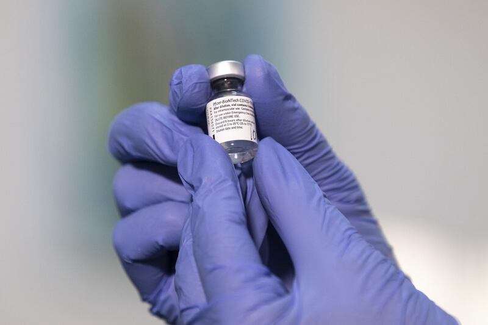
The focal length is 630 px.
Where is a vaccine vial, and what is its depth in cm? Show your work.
Pixel: (231, 112)
Opposite edges: (221, 61), (241, 162)
Span in the image = √((241 − 221)² + (162 − 61)²) = 103 px
Actual span ≈ 3.5 cm
Depth = focal length × actual span ÷ span in the image = 630 × 3.5 ÷ 103 = 21.4 cm
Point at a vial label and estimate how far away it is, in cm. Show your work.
Pixel: (231, 119)
Opposite edges: (206, 111), (255, 127)
Span in the image = √((255 − 206)² + (127 − 111)²) = 52 px
Actual span ≈ 1.7 cm
Depth = focal length × actual span ÷ span in the image = 630 × 1.7 ÷ 52 = 20.6 cm
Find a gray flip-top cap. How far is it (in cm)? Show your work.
Pixel: (226, 70)
Opposite edges: (207, 71), (243, 69)
Span in the image = √((243 − 207)² + (71 − 69)²) = 36 px
Actual span ≈ 1.3 cm
Depth = focal length × actual span ÷ span in the image = 630 × 1.3 ÷ 36 = 22.8 cm
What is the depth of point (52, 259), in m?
0.28
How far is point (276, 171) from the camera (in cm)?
21.0
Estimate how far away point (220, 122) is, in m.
0.21
